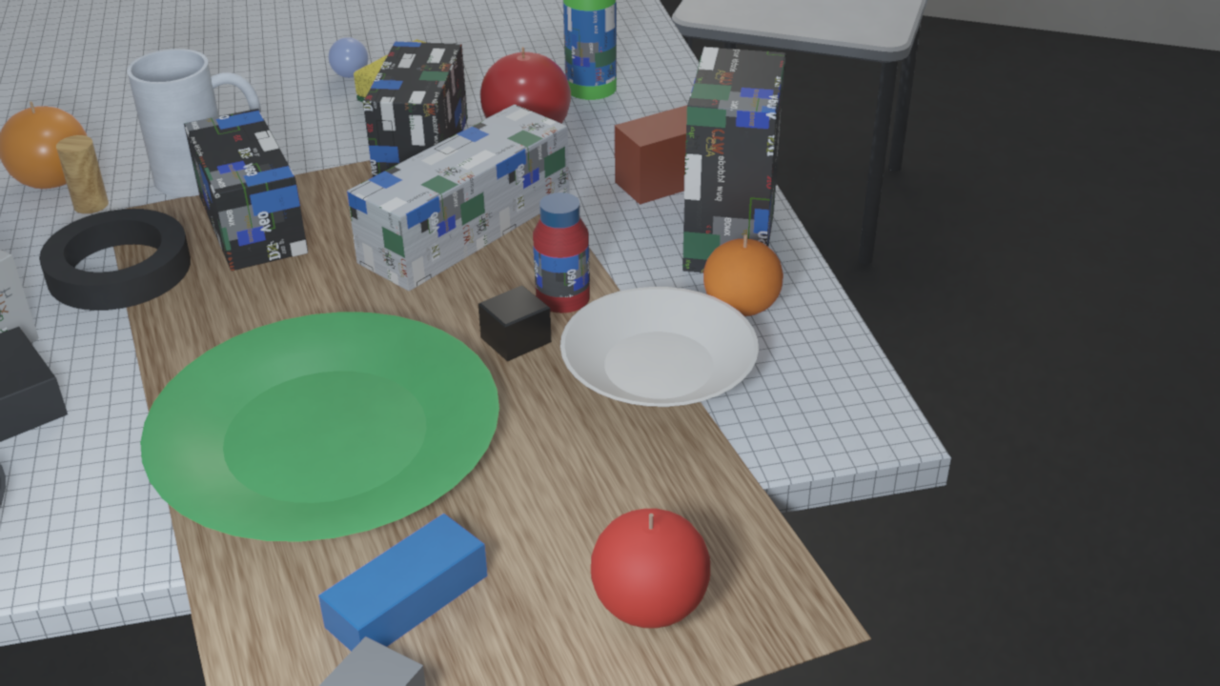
Please tell me the depth of the plate at pixel x=659, y=346 as seen from the camera. Answer: 102.6 cm.
How far is it from the plate at pixel x=659, y=346 over to pixel x=305, y=147? Answer: 44.9 cm.
How far off is the mug at pixel x=176, y=110 from whoever took this picture? Answer: 116.2 cm.
does pixel x=305, y=147 sit further than 200 cm away from the lens Answer: No.
How far away from the viewer does pixel x=424, y=161 sit? Answer: 111.7 cm.
How long would a straight line from the box at pixel x=415, y=102 to the mug at pixel x=176, y=110 be? Answer: 19.9 cm.
